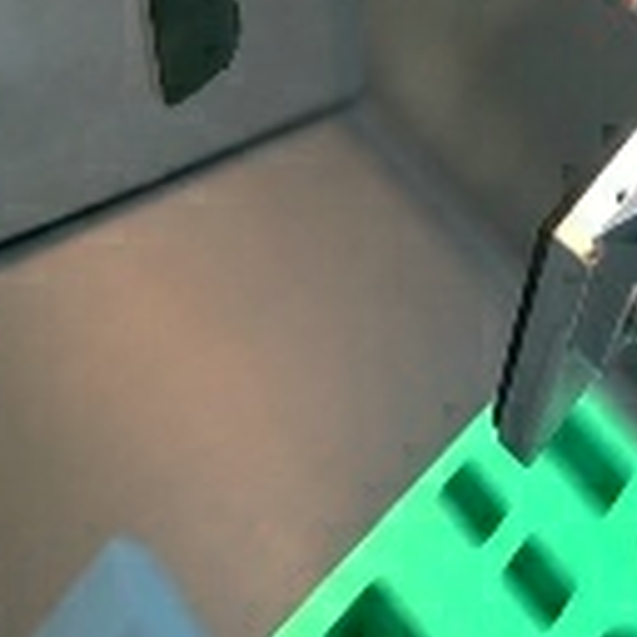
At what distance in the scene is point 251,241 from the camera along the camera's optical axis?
48.4 cm

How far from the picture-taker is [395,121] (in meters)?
0.598

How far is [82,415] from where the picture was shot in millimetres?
378

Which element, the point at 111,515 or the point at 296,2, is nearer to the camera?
the point at 111,515

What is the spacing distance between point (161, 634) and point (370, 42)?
46.9 cm

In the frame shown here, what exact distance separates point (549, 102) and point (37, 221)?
33.0cm

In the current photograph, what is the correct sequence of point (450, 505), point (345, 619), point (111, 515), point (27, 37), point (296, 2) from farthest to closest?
point (296, 2), point (27, 37), point (450, 505), point (111, 515), point (345, 619)

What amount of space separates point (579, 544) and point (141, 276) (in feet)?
0.836

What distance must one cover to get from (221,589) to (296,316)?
148mm

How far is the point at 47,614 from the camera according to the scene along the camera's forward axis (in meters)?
0.319

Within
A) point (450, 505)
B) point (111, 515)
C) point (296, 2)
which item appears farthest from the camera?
point (296, 2)

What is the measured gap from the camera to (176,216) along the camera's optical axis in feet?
1.558

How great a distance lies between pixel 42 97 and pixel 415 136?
0.908 ft

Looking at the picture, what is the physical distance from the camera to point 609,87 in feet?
1.631

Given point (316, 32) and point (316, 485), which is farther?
point (316, 32)

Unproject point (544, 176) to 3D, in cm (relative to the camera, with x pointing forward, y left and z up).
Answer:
(53.2, -15.4, 7.2)

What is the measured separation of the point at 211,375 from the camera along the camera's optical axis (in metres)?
0.417

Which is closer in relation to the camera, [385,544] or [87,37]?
[385,544]

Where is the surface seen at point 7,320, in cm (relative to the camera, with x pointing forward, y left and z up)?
(39.3, 15.9, -0.1)

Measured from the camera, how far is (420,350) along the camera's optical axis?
478 millimetres

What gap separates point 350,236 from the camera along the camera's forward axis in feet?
1.697

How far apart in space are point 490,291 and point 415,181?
88 mm

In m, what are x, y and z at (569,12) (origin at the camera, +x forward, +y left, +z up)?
(0.506, -0.161, 0.147)
